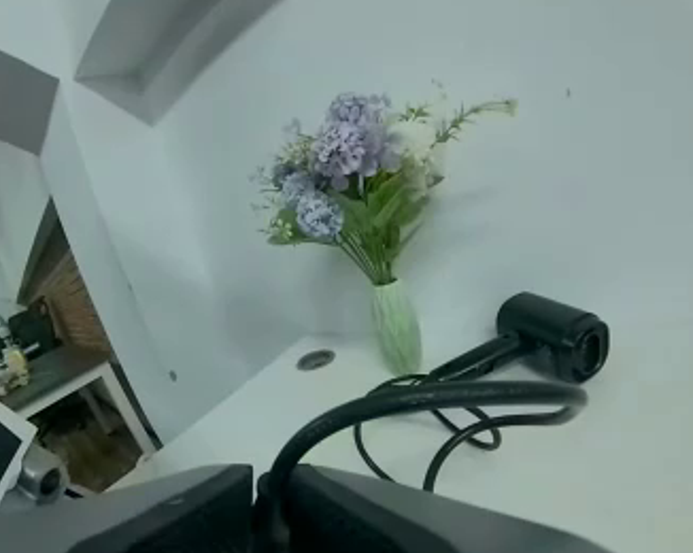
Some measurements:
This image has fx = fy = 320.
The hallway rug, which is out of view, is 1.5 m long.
Operator: Estimate how far from the lens the surface at (432,186) is. Round it.
Robot: 41 cm
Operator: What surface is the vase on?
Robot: A white tabletop
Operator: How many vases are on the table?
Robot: There is one vase on the table.
Operator: How much distance separates the camera from the surface at (217,377)? Round it.
Robot: 75 cm
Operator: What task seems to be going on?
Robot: The gripper seems to be handling the black cord of a hair dryer.
Operator: does the spot at (264,541) exceed 18 cm in distance from the camera
Robot: nope
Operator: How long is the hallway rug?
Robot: 1.5 m
